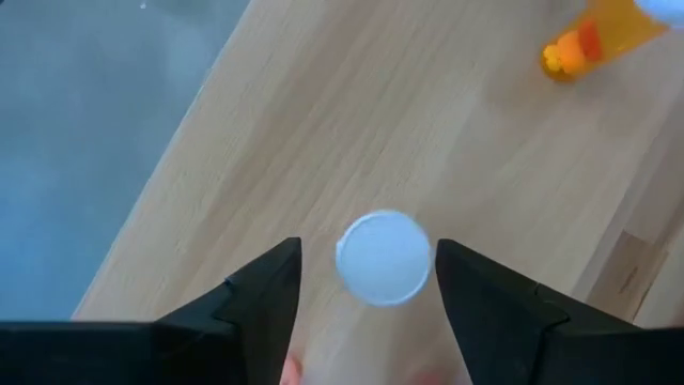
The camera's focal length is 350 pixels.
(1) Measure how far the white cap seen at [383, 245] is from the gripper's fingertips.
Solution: 1.4 centimetres from the fingertips.
